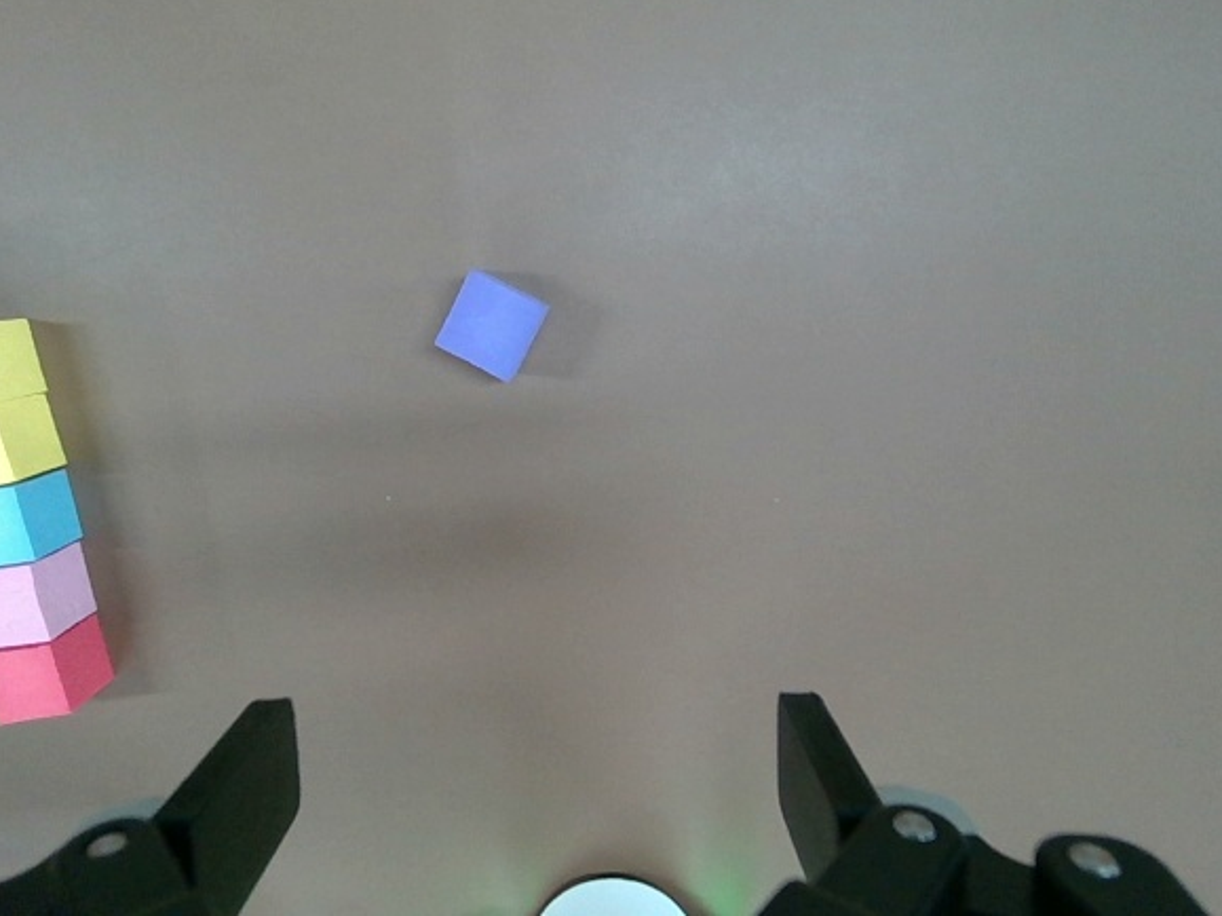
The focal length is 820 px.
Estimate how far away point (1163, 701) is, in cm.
67.2
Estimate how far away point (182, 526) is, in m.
0.668
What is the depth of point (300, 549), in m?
0.669
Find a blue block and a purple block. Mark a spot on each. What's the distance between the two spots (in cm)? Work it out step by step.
Blue block: pixel (490, 330), depth ≈ 57.4 cm
Purple block: pixel (22, 604), depth ≈ 61.7 cm
Offset in the image plane ≈ 41.7 cm
Depth offset = 61.7 − 57.4 = 4.3 cm
Straight-line distance = √(offset in the image plane² + depth offset²) = √(41.7² + 4.3²) = 41.9 cm
